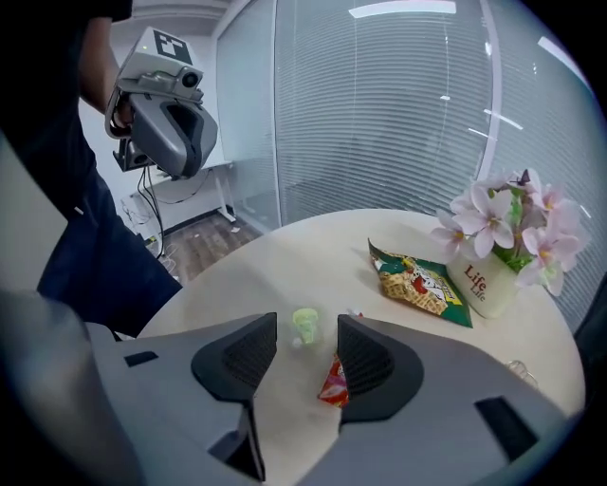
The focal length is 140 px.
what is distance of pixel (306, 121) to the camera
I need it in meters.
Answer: 0.622 m
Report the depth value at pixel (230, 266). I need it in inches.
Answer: 7.7 in
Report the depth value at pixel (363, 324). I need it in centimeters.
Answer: 7.8 cm
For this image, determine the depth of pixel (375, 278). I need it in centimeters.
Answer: 18.1 cm
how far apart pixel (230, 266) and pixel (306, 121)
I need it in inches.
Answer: 32.0 in
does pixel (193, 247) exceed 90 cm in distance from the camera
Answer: yes
